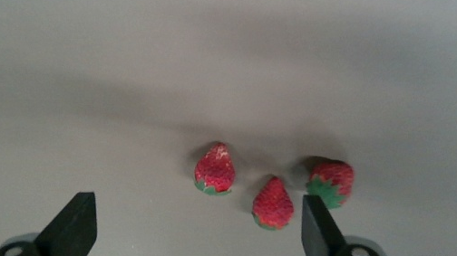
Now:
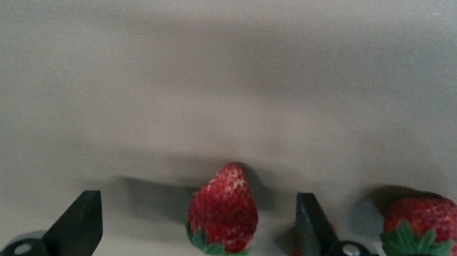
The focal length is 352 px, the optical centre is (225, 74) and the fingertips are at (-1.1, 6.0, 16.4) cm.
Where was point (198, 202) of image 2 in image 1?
[200, 165]
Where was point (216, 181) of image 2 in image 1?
[210, 153]
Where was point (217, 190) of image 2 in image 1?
[211, 158]
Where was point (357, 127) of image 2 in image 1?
[294, 122]
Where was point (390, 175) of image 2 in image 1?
[314, 150]
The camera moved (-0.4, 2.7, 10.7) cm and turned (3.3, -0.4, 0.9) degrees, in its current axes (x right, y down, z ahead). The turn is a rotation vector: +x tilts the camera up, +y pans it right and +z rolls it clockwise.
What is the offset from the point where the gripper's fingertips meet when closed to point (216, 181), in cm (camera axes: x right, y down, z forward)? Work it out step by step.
Match in image 1: (210, 153)
Lens distortion: small
With the camera's turn undone = (210, 153) rotated by (-3.3, 0.4, -0.9) degrees = (214, 175)
Parallax in y = 175 - 181 = -6 px, too small to triangulate
Estimated depth: about 14.8 cm
Right of the camera = (x - centre x) * depth / focal length = (216 - 225) * 14.8 / 352 = -0.4 cm
Down from the camera = (y - centre y) * depth / focal length = (181 - 74) * 14.8 / 352 = 4.5 cm
From the fingertips = (right, down, depth) - fingertips = (-0.4, 4.5, 14.8) - (-1.1, 6.0, 16.4) = (0.7, -1.5, -1.6) cm
Between the fingers? maybe
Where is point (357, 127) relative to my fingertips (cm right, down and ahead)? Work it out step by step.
Match in image 1: (294, 122)
Lens distortion: small
With the camera's turn undone = (294, 122) rotated by (-3.3, 0.4, -0.9) degrees = (298, 142)
Parallax in x = 298 - 357 = -59 px
Pixels from centre = 298 - 225 = 73 px
Depth = (focal length * move right - pixels from centre * move ahead) / parallax = (352 * (-0.4) - 73 * 10.7) / (-59) = (-140.8 - 781.1) / (-59) = -921.9 / (-59) = 15.6 cm
Right of the camera = (x - centre x) * depth / focal length = (357 - 225) * 15.6 / 352 = 5.8 cm
Down from the camera = (y - centre y) * depth / focal length = (127 - 74) * 15.6 / 352 = 2.3 cm
From the fingertips = (right, down, depth) - fingertips = (5.8, 2.3, 15.6) - (-1.1, 6.0, 16.4) = (6.9, -3.7, -0.8) cm
Between the fingers? no
